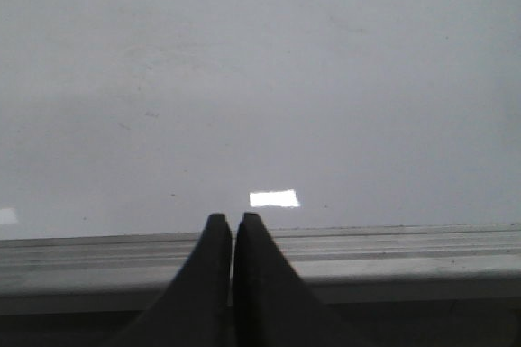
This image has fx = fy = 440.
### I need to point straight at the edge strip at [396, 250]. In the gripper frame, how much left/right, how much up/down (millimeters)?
right: 65; down: 38

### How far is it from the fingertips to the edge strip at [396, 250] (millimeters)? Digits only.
89

